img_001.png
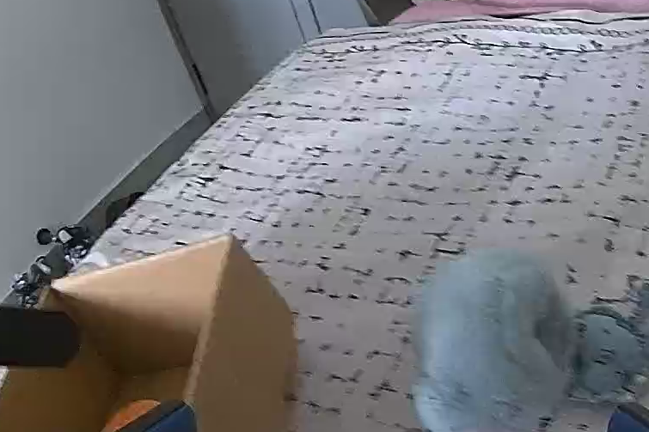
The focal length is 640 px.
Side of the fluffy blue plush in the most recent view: right.
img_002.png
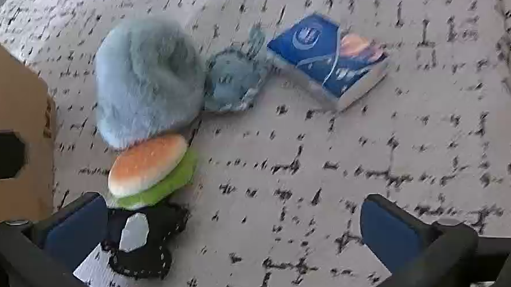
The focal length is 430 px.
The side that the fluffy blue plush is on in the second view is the left.
